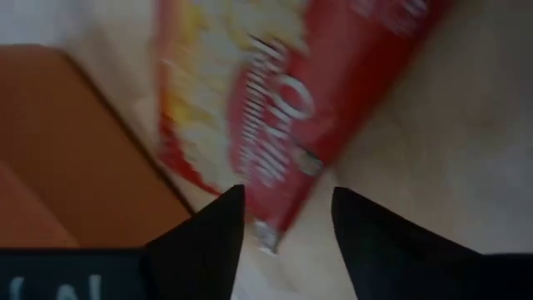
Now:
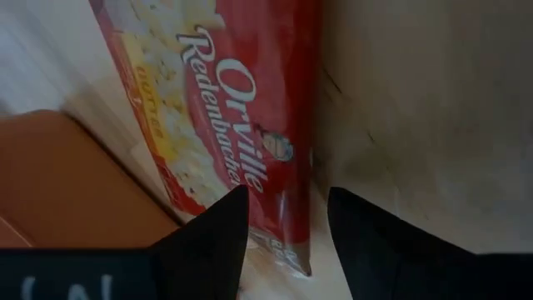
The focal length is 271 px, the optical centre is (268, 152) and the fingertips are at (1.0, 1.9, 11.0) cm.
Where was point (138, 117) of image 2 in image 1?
[161, 77]
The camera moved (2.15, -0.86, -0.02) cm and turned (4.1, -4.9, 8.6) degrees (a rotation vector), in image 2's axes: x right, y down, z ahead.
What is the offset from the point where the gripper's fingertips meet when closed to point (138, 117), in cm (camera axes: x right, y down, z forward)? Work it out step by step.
In image 1: (161, 77)
Lens distortion: small
Corrected for the turn = (161, 77) rotated by (-4.1, 4.9, -8.6) degrees = (180, 114)
Shift in x = 180 − 138 = 42 px
Pixels from centre = 180 − 268 = -88 px
Depth = (focal length × move right − pixels from centre × move ahead) ÷ shift = (271 × 2.15 − (-88) × (-0.02)) ÷ 42 = (582.65 − 1.76) ÷ 42 = 580.89 ÷ 42 = 13.8 cm
Right of the camera = (x − centre x) × depth ÷ focal length = (138 − 268) × 13.8 ÷ 271 = -6.6 cm
Down from the camera = (y − centre y) × depth ÷ focal length = (117 − 152) × 13.8 ÷ 271 = -1.8 cm
From the fingertips = (right, down, depth) − fingertips = (-6.6, -1.8, 13.8) − (1.0, 1.9, 11.0) = (-7.6, -3.7, 2.8) cm
Is that point where the fingertips would close? no
